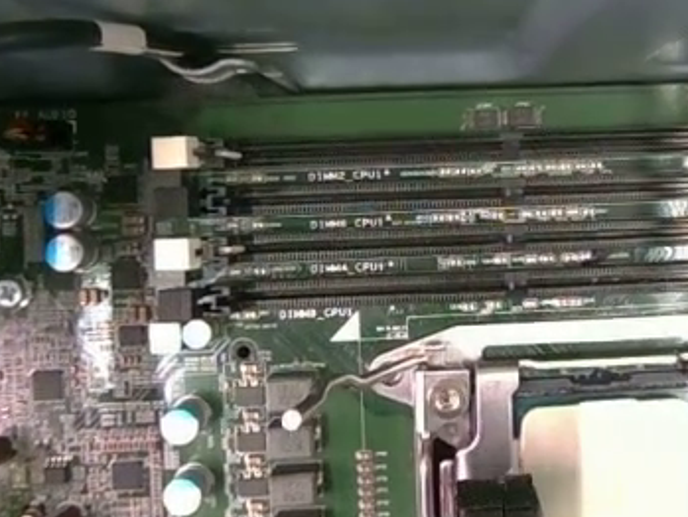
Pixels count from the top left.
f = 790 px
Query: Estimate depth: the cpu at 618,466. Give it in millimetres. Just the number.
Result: 166
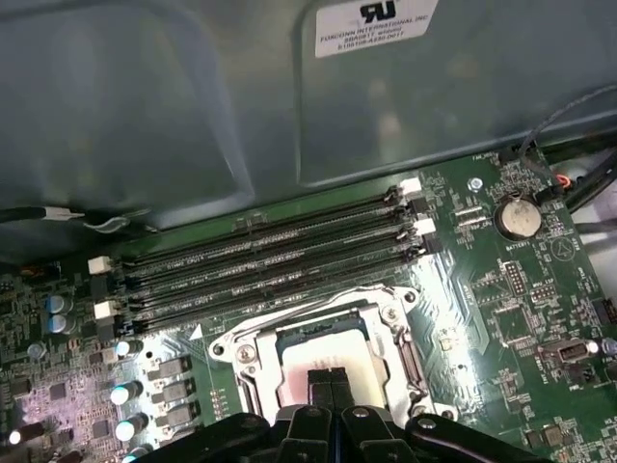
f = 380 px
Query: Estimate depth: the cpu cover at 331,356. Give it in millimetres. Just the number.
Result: 171
